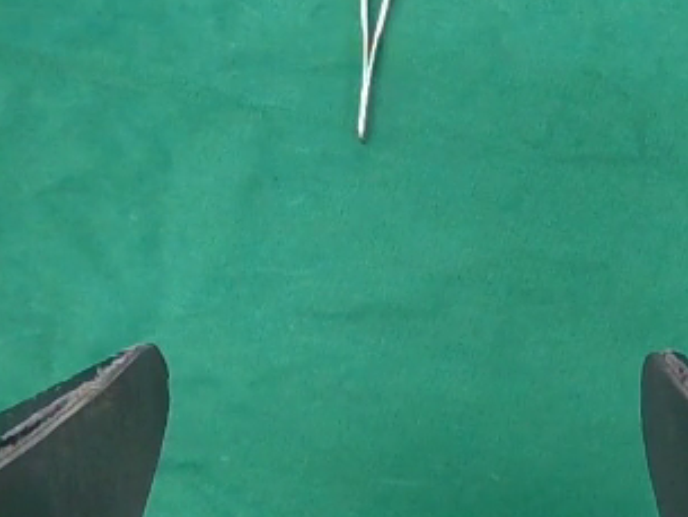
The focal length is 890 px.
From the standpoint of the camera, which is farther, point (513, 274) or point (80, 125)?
point (80, 125)

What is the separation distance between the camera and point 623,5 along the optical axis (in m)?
0.297

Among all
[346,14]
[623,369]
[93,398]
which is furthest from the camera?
[346,14]

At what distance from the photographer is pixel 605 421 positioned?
11.38 inches

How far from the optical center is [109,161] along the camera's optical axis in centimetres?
32.7

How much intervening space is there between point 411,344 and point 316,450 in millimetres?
49

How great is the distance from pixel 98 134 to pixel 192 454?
0.119m

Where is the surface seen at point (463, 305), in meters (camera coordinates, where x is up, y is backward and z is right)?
(-0.016, -0.300, 0.041)

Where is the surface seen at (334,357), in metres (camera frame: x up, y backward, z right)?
(-0.034, -0.307, -0.003)

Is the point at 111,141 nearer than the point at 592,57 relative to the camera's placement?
No

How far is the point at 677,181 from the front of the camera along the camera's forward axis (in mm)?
290

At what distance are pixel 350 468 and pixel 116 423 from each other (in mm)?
183

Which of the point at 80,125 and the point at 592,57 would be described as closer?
the point at 592,57

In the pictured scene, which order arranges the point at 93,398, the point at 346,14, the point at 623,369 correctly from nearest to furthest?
1. the point at 93,398
2. the point at 623,369
3. the point at 346,14

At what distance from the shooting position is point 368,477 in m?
0.302

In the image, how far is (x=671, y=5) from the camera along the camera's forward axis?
29.4 centimetres

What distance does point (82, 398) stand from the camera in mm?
121

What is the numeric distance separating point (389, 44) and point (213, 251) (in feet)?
0.312

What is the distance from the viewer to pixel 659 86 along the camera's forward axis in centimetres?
29.3

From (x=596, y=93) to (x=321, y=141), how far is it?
96mm

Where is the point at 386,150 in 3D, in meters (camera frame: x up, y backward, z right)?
(0.037, -0.309, 0.015)

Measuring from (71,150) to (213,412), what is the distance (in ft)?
0.352

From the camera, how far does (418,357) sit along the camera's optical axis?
0.991 ft
